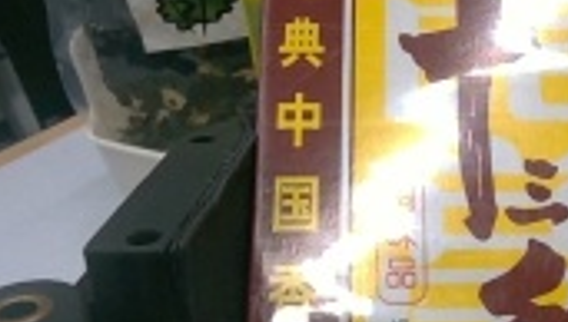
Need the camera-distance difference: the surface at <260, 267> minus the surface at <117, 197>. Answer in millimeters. roughly -328mm
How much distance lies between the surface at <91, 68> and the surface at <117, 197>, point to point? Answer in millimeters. roughly 83mm
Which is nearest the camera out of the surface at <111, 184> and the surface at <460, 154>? the surface at <460, 154>
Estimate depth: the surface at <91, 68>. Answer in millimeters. roughly 357mm
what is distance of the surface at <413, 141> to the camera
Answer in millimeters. roughly 86mm
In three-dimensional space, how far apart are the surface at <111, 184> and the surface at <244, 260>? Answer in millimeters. roughly 355mm
